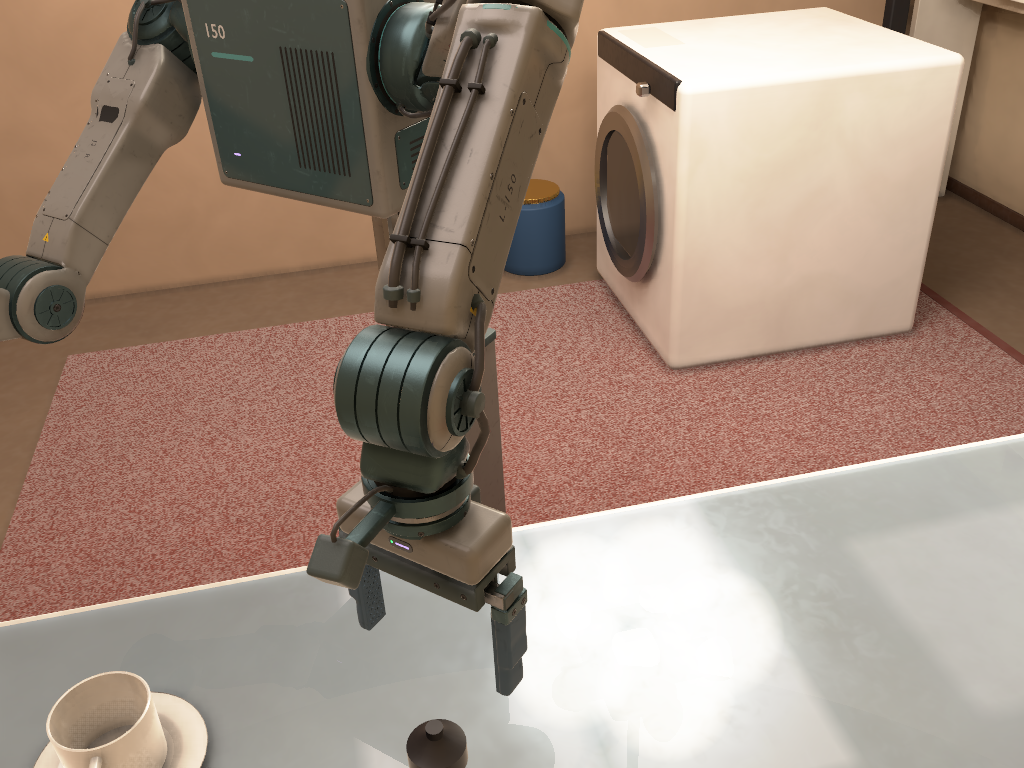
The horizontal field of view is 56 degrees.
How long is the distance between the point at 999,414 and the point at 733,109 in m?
1.217

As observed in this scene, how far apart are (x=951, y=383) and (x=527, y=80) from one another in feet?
9.264

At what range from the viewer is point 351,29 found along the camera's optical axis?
3.432 feet

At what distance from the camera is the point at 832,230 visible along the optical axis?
3.035 metres

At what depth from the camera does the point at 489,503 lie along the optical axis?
67.19 inches

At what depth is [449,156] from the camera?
563 millimetres

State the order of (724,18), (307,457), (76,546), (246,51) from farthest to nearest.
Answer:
(724,18) → (307,457) → (76,546) → (246,51)

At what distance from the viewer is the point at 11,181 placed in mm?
3595

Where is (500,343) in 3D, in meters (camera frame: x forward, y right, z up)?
(3.393, -0.041, 0.144)

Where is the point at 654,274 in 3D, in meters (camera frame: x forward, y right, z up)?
(3.175, 0.473, 0.364)

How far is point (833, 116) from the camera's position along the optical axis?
283.4cm

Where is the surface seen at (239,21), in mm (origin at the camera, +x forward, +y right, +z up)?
(1128, -321, 427)

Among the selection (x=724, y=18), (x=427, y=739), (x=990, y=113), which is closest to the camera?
(x=427, y=739)

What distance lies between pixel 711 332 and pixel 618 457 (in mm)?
620

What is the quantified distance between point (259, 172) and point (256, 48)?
16.2 centimetres

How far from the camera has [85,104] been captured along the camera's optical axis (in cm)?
351.8

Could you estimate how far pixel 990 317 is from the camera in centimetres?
341.3

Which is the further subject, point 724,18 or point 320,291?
point 320,291

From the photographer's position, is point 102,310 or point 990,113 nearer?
point 102,310

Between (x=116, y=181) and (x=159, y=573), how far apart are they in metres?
1.488

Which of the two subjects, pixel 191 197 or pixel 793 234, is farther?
pixel 191 197

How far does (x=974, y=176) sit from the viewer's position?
168.75 inches

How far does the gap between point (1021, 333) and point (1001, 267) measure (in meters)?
0.549
